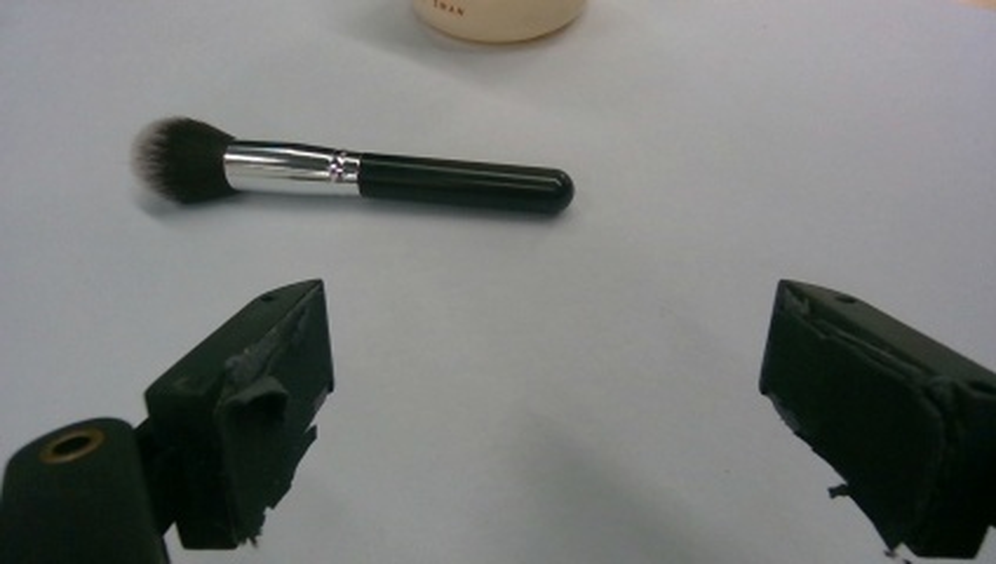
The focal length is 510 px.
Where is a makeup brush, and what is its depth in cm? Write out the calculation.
Position in the image: (198, 165)
Edges: (134, 159), (557, 170)
Apparent size = sqrt((557 - 134)^2 + (170 - 159)^2) = 423 px
Real size ≈ 15.5 cm
Distance from the camera = focal length * real size / apparent size = 510 * 15.5 / 423 = 18.7 cm
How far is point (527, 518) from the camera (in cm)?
13.5
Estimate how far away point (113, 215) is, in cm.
19.9
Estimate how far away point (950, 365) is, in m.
0.06
